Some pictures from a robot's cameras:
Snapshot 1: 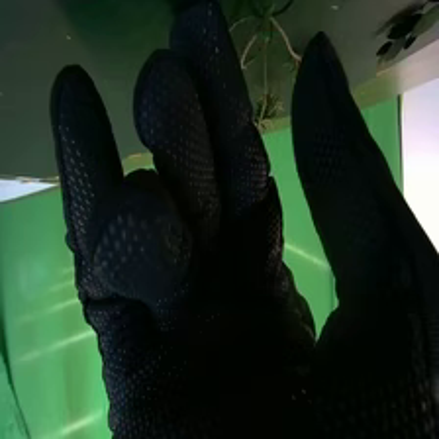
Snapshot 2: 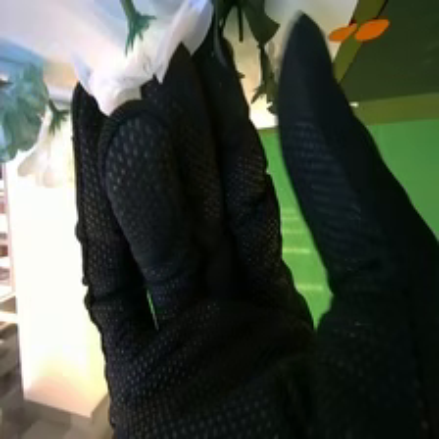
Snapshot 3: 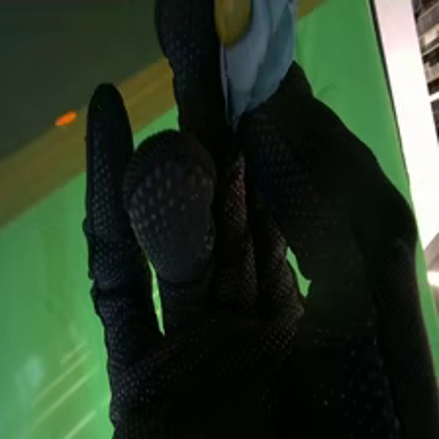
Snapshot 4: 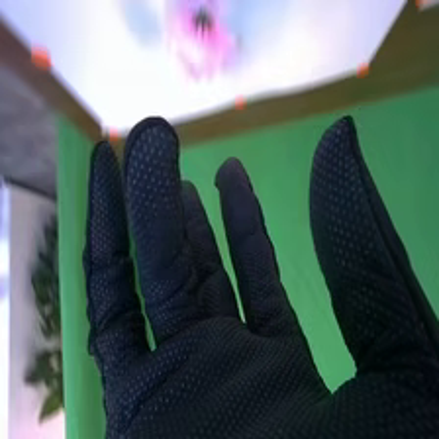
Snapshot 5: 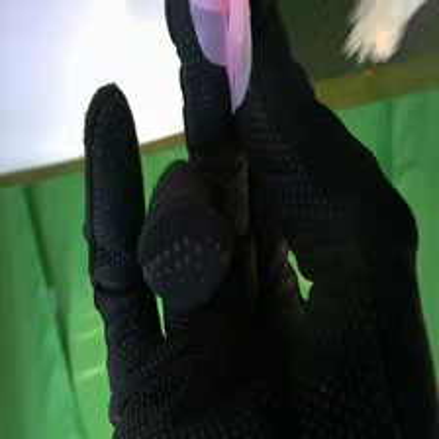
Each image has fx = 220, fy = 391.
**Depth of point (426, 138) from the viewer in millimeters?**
The distance between the lens and point (426, 138) is 856 mm.

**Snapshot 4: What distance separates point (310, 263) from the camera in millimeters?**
The z-distance from the camera to point (310, 263) is 421 mm.

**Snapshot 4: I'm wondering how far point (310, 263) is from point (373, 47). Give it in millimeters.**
The segment joining point (373, 47) and point (310, 263) has a length of 226 mm.

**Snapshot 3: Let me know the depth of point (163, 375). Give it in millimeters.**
The z-distance from the camera to point (163, 375) is 84 mm.

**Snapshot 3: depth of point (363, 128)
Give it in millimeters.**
From the look of it, point (363, 128) is 838 mm from the camera.

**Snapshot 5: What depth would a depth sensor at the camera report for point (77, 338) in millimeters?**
Point (77, 338) appears at a camera distance of 717 mm.

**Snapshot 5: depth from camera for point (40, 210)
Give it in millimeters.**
The distance from the camera to point (40, 210) is 693 mm.

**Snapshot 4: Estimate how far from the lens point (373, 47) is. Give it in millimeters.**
The camera depth at point (373, 47) is 268 mm.

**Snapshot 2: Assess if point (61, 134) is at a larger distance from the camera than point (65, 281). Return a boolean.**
false

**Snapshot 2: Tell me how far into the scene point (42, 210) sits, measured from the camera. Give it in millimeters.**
The camera depth at point (42, 210) is 2441 mm.

